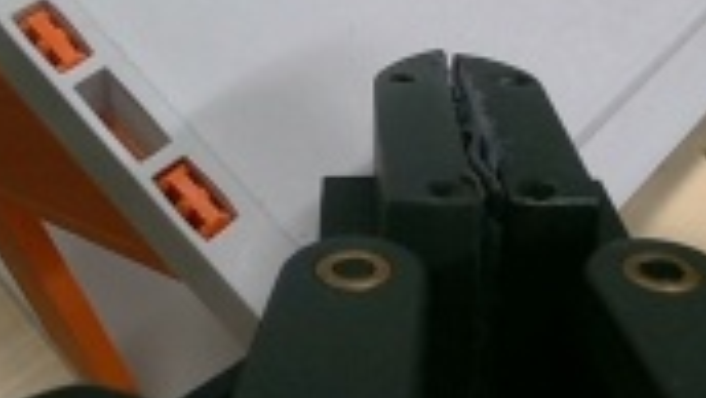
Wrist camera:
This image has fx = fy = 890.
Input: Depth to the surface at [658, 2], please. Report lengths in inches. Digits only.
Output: 5.3
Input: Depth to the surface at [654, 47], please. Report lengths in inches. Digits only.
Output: 5.2
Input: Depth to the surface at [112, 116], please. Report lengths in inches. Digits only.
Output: 4.2
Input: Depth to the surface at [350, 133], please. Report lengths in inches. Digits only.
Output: 4.5
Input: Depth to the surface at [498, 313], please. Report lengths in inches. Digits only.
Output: 3.3
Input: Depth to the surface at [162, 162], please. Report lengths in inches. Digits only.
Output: 4.0
